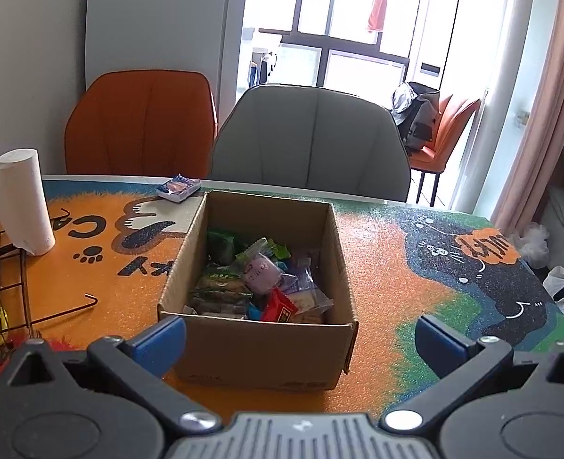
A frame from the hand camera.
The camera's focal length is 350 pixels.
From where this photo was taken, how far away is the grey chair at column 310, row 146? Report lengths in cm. Around 84.6 centimetres
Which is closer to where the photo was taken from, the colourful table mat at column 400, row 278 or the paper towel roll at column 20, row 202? The paper towel roll
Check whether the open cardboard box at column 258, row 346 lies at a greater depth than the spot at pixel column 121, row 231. No
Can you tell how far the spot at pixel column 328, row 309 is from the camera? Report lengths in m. Around 0.351 metres
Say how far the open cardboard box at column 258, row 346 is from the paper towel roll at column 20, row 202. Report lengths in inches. Around 14.3 inches
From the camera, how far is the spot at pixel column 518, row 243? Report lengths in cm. Around 175.3 centimetres
